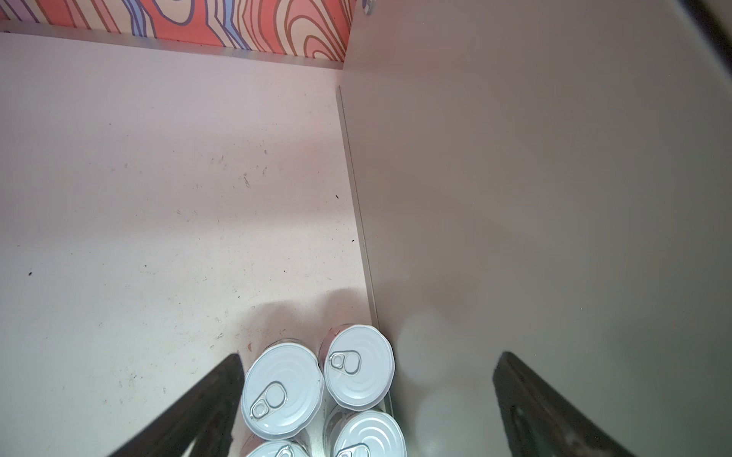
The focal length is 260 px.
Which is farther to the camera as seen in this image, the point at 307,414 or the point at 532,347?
the point at 307,414

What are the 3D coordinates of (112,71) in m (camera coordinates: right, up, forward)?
(-0.354, 0.197, 0.353)

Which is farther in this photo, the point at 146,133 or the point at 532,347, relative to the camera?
the point at 146,133

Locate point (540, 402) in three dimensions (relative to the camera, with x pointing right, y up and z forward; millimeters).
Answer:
(47, -46, 70)

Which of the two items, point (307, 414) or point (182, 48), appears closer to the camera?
point (307, 414)

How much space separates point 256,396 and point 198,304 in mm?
127

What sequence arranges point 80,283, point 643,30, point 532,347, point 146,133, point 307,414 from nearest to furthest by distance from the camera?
point 643,30
point 532,347
point 307,414
point 80,283
point 146,133

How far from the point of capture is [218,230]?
1.067ft

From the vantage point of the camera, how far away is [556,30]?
3.96 inches

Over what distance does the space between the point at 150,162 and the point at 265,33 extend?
26.8 centimetres

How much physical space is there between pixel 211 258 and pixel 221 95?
0.770ft

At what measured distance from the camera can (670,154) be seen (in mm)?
73

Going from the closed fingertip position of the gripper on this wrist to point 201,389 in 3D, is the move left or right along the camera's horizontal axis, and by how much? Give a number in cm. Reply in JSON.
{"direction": "left", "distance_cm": 4.8}

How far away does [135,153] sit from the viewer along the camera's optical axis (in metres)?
0.327

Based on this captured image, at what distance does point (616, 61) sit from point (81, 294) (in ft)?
1.449

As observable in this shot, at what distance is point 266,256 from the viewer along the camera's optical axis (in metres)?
0.331

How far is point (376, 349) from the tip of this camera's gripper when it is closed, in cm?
19.4

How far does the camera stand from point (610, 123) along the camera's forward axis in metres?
0.086

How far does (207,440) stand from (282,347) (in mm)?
184

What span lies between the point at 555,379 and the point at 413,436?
19.7 centimetres

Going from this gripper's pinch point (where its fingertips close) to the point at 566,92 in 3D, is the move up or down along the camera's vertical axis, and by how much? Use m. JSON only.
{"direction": "up", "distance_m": 0.099}

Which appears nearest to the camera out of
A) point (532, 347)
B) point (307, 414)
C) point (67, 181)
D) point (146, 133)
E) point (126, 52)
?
point (532, 347)

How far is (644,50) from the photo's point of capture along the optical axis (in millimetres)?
77

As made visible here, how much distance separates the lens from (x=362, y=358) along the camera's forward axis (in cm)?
26.8

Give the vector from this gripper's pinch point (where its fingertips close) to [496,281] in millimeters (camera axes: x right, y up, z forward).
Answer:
(71, 22, 47)

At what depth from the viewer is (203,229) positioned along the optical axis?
1.052 ft

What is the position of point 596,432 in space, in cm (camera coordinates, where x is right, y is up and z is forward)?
(5.4, -4.6, 6.1)
